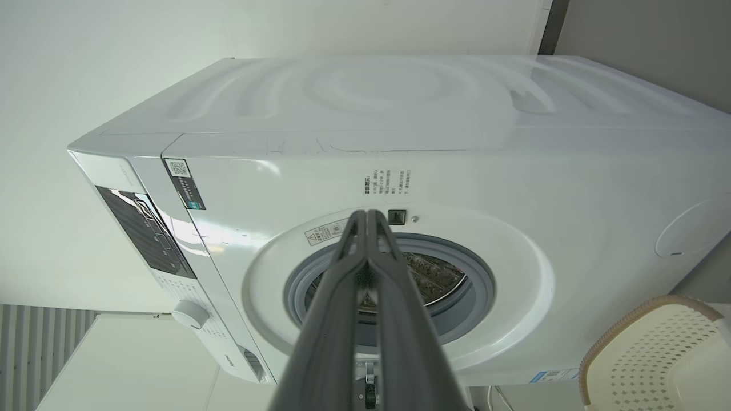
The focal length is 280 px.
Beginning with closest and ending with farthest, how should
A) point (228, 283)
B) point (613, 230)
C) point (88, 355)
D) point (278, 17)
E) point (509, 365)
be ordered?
point (613, 230), point (228, 283), point (509, 365), point (278, 17), point (88, 355)

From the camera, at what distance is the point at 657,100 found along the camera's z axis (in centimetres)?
41.1

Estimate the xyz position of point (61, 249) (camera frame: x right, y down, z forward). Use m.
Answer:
(-1.336, 0.208, 1.175)

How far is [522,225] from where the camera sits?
33.3cm

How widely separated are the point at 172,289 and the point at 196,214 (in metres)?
0.20

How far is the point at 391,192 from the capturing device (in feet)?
1.00

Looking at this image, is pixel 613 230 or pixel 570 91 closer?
pixel 613 230

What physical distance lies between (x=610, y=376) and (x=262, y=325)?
0.62 metres

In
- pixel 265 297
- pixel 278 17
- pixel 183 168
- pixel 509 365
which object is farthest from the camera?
pixel 278 17

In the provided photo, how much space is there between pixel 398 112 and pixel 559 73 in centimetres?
41.5

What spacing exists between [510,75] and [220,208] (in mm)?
555

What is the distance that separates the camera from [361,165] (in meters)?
0.28

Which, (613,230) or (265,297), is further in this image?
(265,297)

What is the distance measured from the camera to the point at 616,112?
0.36m

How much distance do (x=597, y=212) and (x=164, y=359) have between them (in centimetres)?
165.2

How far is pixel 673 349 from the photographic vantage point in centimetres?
41.6

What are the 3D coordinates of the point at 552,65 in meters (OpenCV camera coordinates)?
(0.418, -0.305, 0.611)

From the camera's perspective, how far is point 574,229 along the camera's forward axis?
1.113 ft

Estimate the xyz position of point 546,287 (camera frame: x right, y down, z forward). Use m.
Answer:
(0.279, 0.130, 0.425)

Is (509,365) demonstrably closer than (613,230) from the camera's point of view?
No

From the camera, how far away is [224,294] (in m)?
0.42

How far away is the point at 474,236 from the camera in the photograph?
0.38 meters

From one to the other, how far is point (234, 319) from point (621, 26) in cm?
94.4
